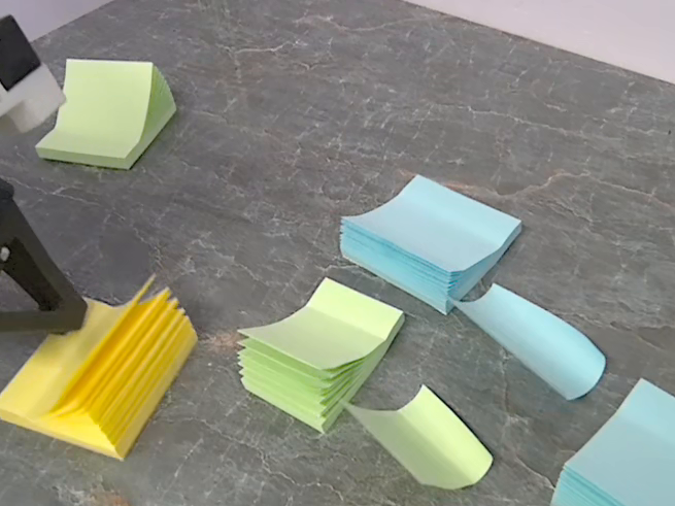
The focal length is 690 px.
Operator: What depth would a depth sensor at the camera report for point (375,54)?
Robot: 599 mm.
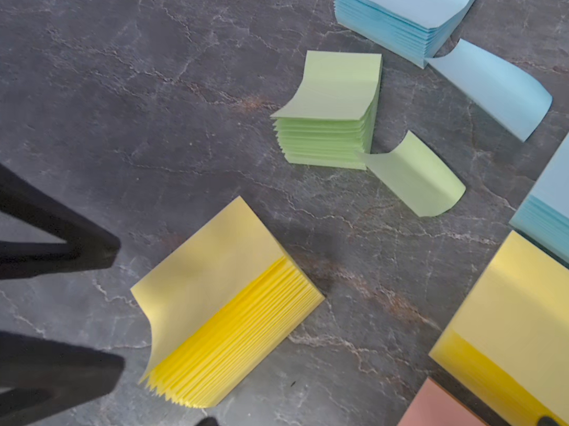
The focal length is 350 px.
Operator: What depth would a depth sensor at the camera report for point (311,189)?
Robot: 222 mm.
